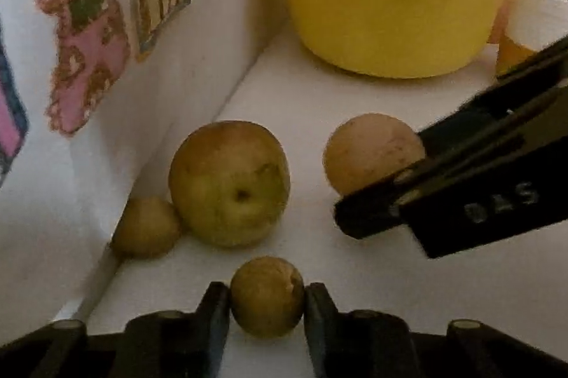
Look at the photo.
Am I right that the round tan fruit seen at (228, 171) is wider than 11 cm?
Answer: no
In three-dimensional space, how far apart are the round tan fruit seen at (228, 171) and the small brown fruit seen at (147, 231)?
Answer: approximately 4.3 cm
Give me the range from the camera to the round tan fruit seen at (228, 171).
Answer: approximately 17.9 cm
Is it the yellow bowl seen at (383, 25) or the small brown fruit seen at (147, 231) that's closer to the camera?
Answer: the small brown fruit
